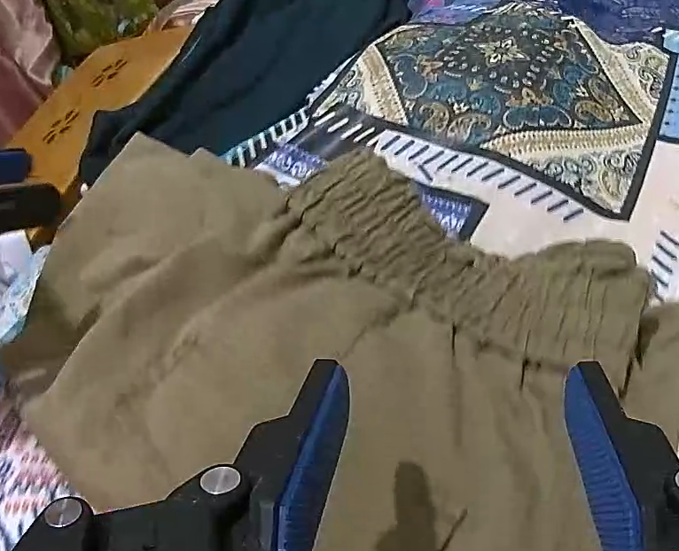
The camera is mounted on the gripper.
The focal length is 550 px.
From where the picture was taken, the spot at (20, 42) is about 1523 millimetres away.
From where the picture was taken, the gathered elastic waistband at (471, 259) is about 221 millimetres away.
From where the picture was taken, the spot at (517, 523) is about 152 millimetres away.
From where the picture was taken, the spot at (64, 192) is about 644 millimetres away.
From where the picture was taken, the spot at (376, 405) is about 184 millimetres away.
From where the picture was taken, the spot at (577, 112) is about 317 millimetres away.
